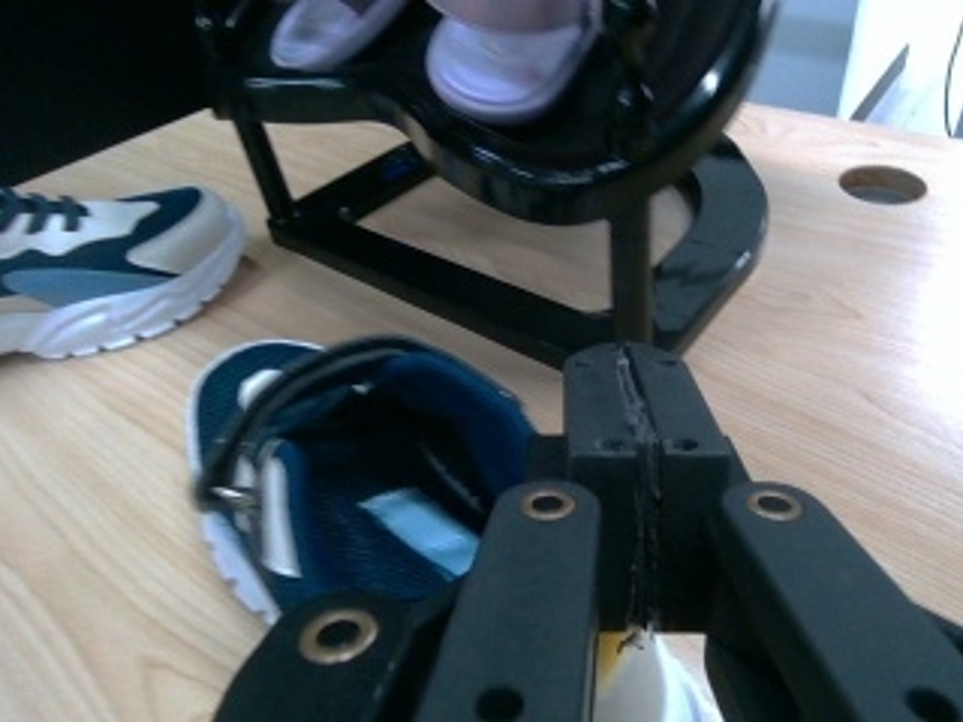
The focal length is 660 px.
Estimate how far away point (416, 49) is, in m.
0.282
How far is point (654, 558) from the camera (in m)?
0.079
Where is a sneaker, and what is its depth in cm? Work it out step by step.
Pixel: (76, 278)
Edges: (52, 204), (97, 350)
Size in pixels = √((97 - 52)² + (350 - 204)²) = 153 px
Real size ≈ 7.4 cm
Depth = focal length · real size / size in pixels = 660 · 7.4 / 153 = 31.9 cm
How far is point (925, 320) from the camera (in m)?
0.303
